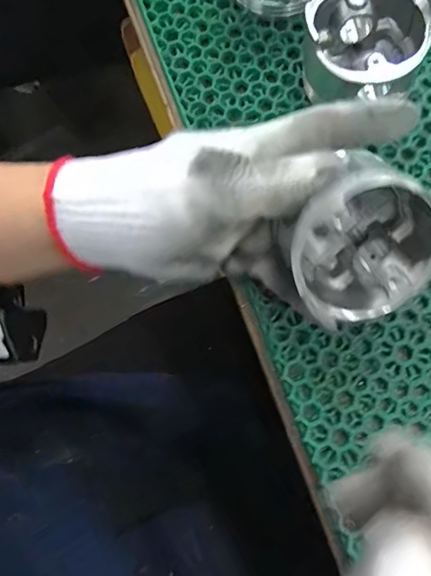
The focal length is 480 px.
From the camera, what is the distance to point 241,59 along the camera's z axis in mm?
316

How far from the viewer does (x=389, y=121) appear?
219mm

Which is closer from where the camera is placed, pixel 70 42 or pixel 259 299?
pixel 259 299

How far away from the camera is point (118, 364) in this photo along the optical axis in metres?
0.472

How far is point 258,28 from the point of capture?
318 millimetres

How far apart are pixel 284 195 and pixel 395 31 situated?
16.6 centimetres

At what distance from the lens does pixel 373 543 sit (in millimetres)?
139

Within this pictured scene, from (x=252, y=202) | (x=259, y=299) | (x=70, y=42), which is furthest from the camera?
(x=70, y=42)

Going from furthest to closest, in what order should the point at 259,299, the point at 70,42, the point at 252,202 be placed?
1. the point at 70,42
2. the point at 259,299
3. the point at 252,202

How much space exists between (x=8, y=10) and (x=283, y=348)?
0.568 metres

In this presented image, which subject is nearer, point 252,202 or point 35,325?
point 252,202

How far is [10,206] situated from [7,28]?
48.9cm

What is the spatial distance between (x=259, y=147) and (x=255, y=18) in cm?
15.8

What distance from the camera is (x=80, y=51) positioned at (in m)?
0.693

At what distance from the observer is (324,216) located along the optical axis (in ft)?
0.641

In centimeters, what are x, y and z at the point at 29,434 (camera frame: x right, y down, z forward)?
(-12.4, 10.1, 36.1)

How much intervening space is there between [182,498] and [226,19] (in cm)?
34.3

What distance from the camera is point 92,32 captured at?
0.670 metres

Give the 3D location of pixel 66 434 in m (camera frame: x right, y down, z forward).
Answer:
(-0.104, 0.105, 0.375)

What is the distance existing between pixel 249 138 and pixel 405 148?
0.125 m

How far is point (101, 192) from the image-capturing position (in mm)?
223

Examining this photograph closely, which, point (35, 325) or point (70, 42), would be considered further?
point (70, 42)

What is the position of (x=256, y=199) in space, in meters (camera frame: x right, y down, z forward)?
(0.019, -0.038, 0.203)
